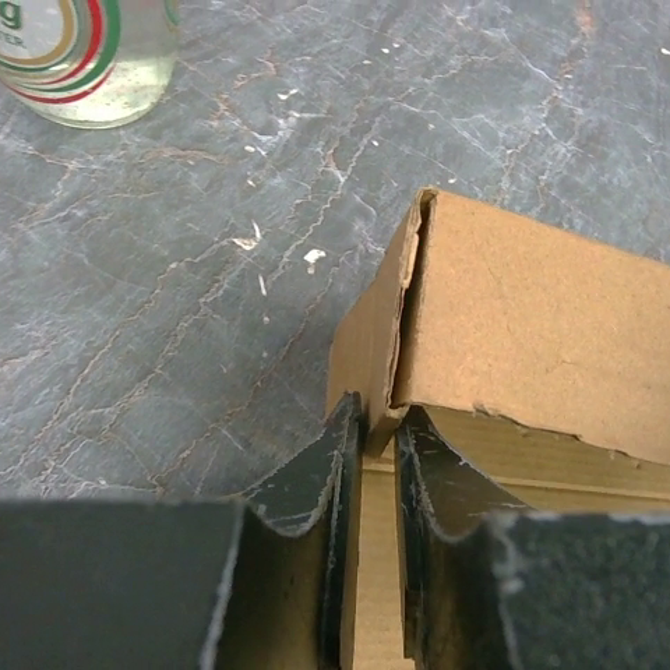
the bottle lateral side relative to the gripper ... Left.
L/R offset from the fingertips to the cardboard @ (494, 313) ... Right 0.025 m.
the bottle along-axis offset from fingertips ... 0.087 m.
